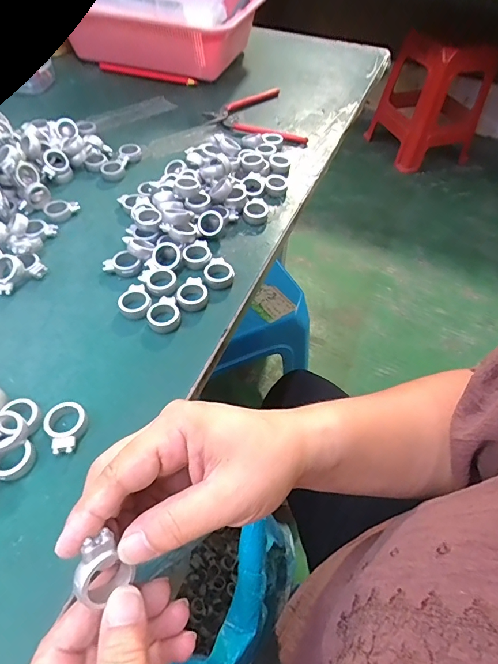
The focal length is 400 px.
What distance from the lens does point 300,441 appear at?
0.211 meters

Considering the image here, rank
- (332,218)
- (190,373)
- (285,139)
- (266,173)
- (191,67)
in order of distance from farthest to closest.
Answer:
(332,218) > (191,67) > (285,139) > (266,173) > (190,373)

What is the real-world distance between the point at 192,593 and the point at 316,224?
1365mm

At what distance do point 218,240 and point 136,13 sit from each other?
390mm

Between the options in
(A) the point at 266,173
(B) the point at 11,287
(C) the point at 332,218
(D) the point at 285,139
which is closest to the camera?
(B) the point at 11,287

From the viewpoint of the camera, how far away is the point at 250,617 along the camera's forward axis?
30.1cm

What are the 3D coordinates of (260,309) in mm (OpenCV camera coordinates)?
(19, -38, 669)

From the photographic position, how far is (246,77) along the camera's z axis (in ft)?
2.059

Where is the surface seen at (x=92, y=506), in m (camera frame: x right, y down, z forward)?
(-0.070, 0.077, 0.178)

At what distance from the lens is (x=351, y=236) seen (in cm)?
152.8

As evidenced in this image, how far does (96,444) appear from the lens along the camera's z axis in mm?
267

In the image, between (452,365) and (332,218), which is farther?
(332,218)

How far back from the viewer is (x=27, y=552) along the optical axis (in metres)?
0.225

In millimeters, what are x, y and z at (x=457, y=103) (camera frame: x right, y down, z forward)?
(938, -1029, 1806)

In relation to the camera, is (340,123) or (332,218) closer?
(340,123)

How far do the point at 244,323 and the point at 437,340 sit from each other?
847mm

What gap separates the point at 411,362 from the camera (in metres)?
1.202

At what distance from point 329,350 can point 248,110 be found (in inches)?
31.11

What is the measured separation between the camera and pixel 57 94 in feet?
1.906

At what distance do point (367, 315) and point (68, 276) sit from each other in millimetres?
1091

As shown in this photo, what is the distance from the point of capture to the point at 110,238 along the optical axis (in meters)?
0.388

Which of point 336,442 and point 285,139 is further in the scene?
point 285,139

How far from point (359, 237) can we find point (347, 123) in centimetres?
103.1
